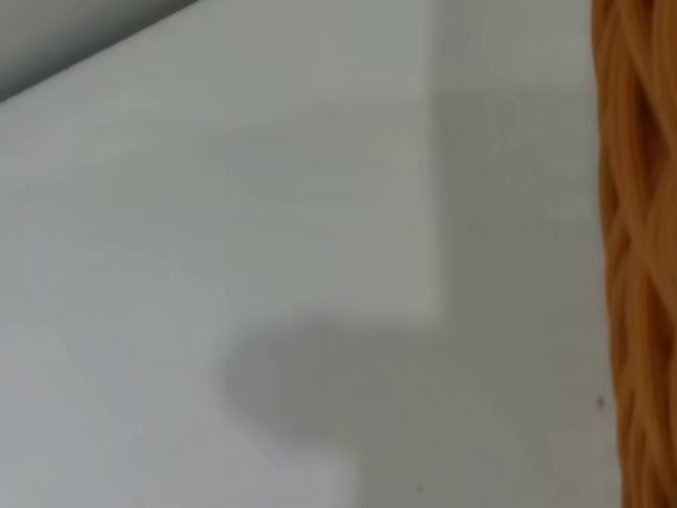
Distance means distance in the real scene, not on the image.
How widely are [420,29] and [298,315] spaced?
9.6 centimetres

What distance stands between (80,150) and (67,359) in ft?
0.209

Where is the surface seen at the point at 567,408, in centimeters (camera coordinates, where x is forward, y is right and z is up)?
(32.7, 6.5, -4.4)

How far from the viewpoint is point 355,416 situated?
13.05 inches

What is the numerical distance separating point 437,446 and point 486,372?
0.025 m

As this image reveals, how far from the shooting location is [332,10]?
357 millimetres

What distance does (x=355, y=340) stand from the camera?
336mm

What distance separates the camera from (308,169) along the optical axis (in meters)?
0.348

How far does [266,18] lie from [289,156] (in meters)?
0.046

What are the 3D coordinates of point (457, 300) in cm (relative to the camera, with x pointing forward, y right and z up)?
(33.6, 3.5, -1.3)

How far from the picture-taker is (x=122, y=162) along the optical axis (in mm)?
353

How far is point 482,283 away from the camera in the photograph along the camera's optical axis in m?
0.336

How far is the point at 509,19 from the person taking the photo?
0.352m

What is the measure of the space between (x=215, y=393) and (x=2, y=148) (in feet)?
0.331

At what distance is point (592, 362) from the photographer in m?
0.328

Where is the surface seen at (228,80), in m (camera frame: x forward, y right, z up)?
(0.356, -0.034, 0.053)

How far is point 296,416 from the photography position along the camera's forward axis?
1.092 feet

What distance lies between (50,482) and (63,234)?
0.237 feet
